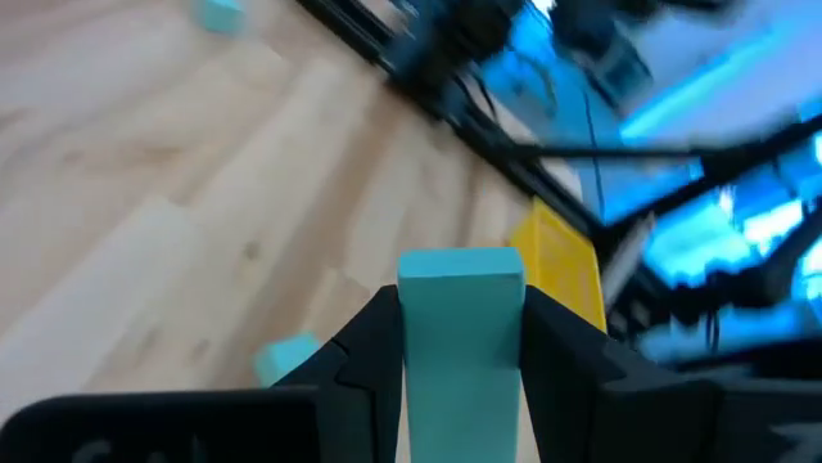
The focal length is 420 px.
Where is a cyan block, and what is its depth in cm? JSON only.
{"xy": [459, 337], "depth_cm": 9.4}
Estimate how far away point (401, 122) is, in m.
0.50
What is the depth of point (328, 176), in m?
0.38
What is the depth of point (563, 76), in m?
4.06
